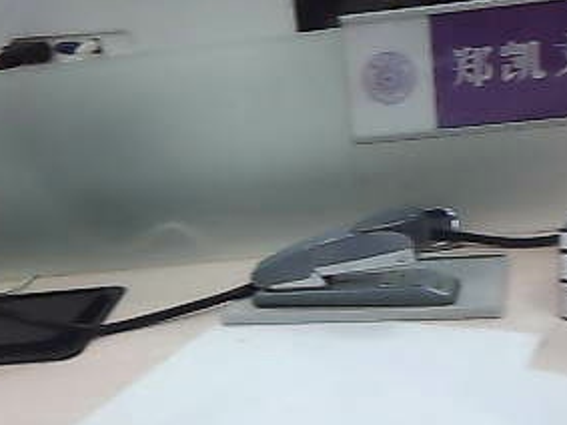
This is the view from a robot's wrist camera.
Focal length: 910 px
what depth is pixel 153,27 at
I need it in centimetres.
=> 79.1 cm
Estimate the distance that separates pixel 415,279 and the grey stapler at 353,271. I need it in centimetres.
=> 4.0 cm
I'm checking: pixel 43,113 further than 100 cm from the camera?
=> no
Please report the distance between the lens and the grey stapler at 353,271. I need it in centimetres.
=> 57.9 cm
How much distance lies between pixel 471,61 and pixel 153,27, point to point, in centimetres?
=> 29.8 cm
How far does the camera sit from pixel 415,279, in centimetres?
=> 57.8 cm
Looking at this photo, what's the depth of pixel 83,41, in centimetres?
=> 81.6 cm
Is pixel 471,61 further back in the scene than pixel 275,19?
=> no
